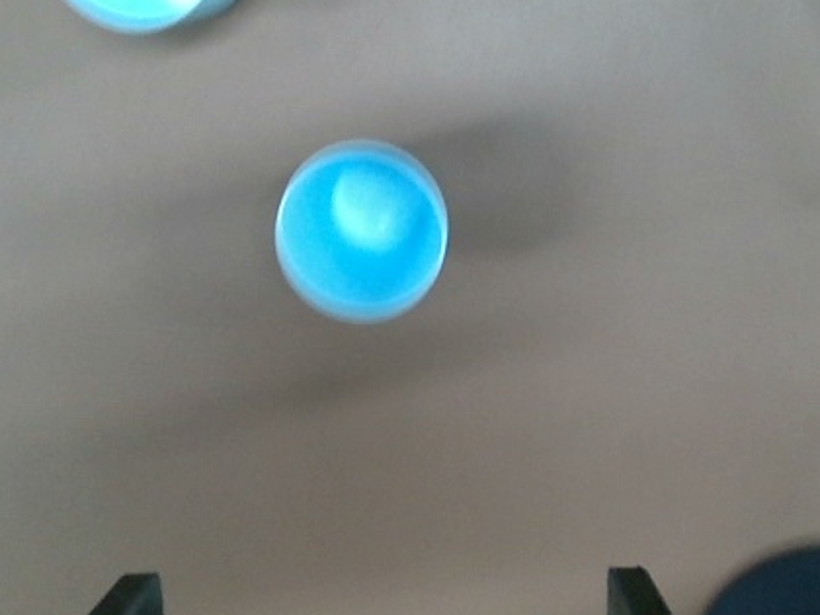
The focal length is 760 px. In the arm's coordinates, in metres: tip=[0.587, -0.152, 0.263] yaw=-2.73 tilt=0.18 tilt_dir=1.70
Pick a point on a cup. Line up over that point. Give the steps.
Cup: pixel (362, 213)
Going straight down, the gripper lands at: (439, 270)
Error right in the picture ≈ -0.041 m
Error up in the picture ≈ 0.034 m
Picture right, in the arm's axes = (cos(yaw), sin(yaw)) = (cos(-2.73), sin(-2.73)) = (-0.916, -0.400)
Picture up, in the arm's axes = (-sin(yaw), cos(yaw)) = (0.400, -0.916)
Move = error right * picture right + error up * picture up = -0.041 * (-0.916, -0.400) + 0.034 * (0.400, -0.916) = (0.051, -0.015) m
New position = tip + move = (0.587, -0.152) + (0.051, -0.015) = (0.638, -0.167) m
Length of the move = sqrt(0.051^2 + (-0.015)^2) = 0.053 m
Lined up to begin with (within 0.02 m)? 0.053 >= 0.02, so no
